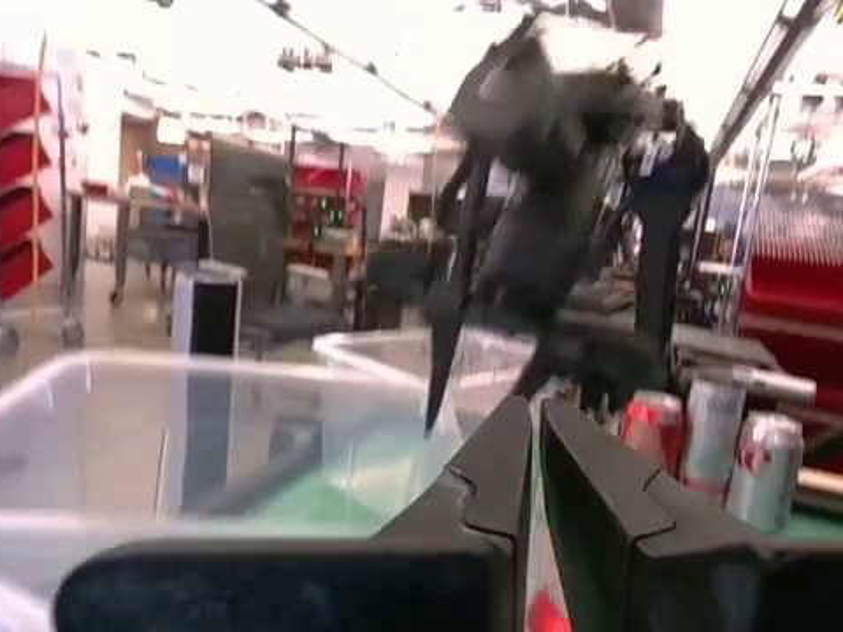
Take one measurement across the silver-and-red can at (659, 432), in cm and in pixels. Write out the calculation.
True span ≈ 7.2 cm
Opposite edges: (620, 423), (685, 438)
Span in the image = √((685 − 620)² + (438 − 423)²) = 67 px
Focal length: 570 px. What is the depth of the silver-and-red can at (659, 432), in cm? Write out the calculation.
Distance = focal length × true span ÷ span in the image = 570 × 7.2 ÷ 67 = 61.3 cm
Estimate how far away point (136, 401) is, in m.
0.419
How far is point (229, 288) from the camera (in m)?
1.513
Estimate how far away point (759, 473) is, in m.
0.593
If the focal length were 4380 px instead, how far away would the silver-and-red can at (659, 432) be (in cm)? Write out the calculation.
Distance = focal length × true span ÷ span in the image = 4380 × 7.2 ÷ 67 = 470.7 cm
